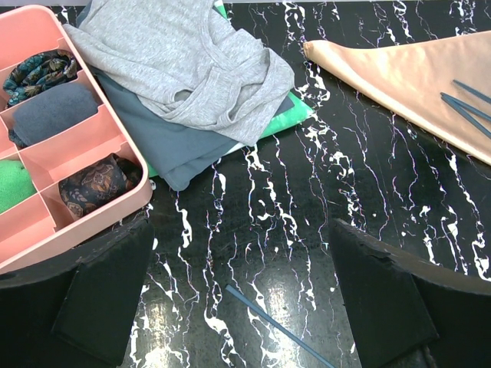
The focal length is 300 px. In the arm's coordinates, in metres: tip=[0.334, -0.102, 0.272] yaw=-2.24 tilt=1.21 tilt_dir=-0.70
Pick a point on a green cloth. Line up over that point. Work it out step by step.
Green cloth: at (16, 184)
Going straight down, the gripper lands at: (225, 268)
Gap right in the picture ≈ -0.236 m
Gap up in the picture ≈ 0.079 m
Picture right, in the arm's axes = (cos(yaw), sin(yaw)) = (cos(-2.24), sin(-2.24)) = (-0.620, -0.784)
Picture up, in the arm's axes = (-sin(yaw), cos(yaw)) = (0.784, -0.620)
Move = gap right * picture right + gap up * picture up = -0.236 * (-0.620, -0.784) + 0.079 * (0.784, -0.620) = (0.208, 0.136) m
New position = tip + move = (0.334, -0.102) + (0.208, 0.136) = (0.542, 0.034) m
Distance to move = sqrt(0.208^2 + 0.136^2) = 0.249 m
Lined up already (within 0.02 m)? 0.249 >= 0.02, so no
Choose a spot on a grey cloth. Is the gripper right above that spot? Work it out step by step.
Grey cloth: at (67, 103)
Going straight down, the gripper lands at: (225, 268)
Gap right in the picture ≈ -0.199 m
Gap up in the picture ≈ 0.179 m
Picture right, in the arm's axes = (cos(yaw), sin(yaw)) = (cos(-2.24), sin(-2.24)) = (-0.620, -0.784)
Picture up, in the arm's axes = (-sin(yaw), cos(yaw)) = (0.784, -0.620)
Move = gap right * picture right + gap up * picture up = -0.199 * (-0.620, -0.784) + 0.179 * (0.784, -0.620) = (0.264, 0.045) m
New position = tip + move = (0.334, -0.102) + (0.264, 0.045) = (0.598, -0.057) m
Distance to move = sqrt(0.264^2 + 0.045^2) = 0.268 m
Lined up (within 0.02 m)? 0.268 >= 0.02, so no
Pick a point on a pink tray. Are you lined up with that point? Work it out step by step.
Pink tray: at (40, 229)
Going straight down, the gripper lands at: (225, 268)
Gap right in the picture ≈ -0.240 m
Gap up in the picture ≈ 0.042 m
Picture right, in the arm's axes = (cos(yaw), sin(yaw)) = (cos(-2.24), sin(-2.24)) = (-0.620, -0.784)
Picture up, in the arm's axes = (-sin(yaw), cos(yaw)) = (0.784, -0.620)
Move = gap right * picture right + gap up * picture up = -0.240 * (-0.620, -0.784) + 0.042 * (0.784, -0.620) = (0.182, 0.162) m
New position = tip + move = (0.334, -0.102) + (0.182, 0.162) = (0.516, 0.060) m
Distance to move = sqrt(0.182^2 + 0.162^2) = 0.244 m
Lined up (within 0.02 m)? 0.244 >= 0.02, so no
